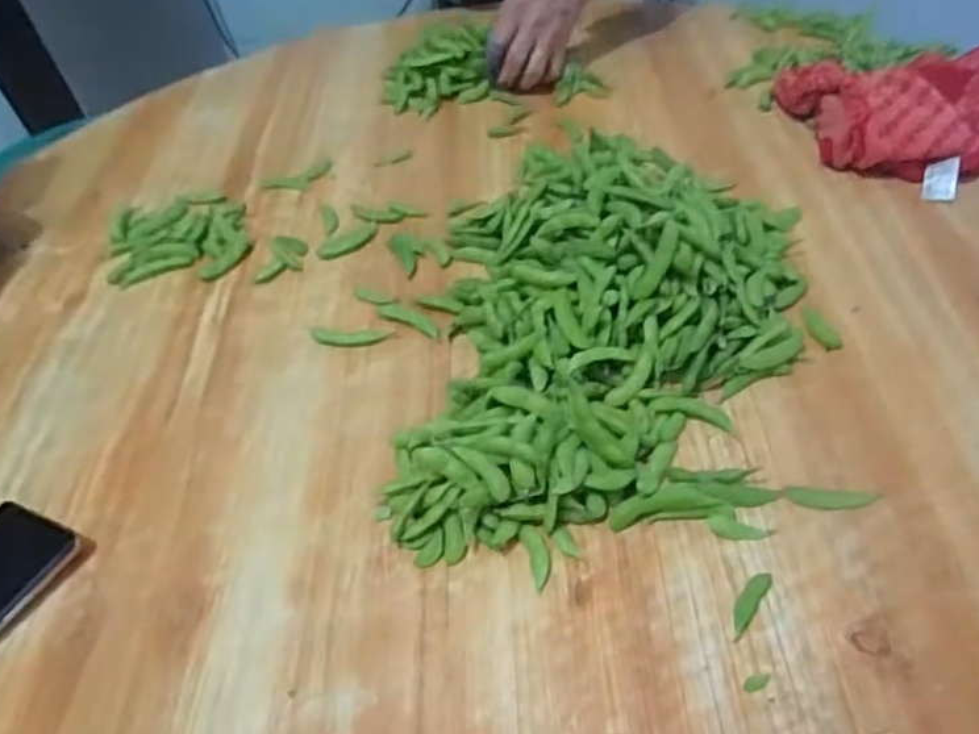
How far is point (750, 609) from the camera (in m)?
0.430
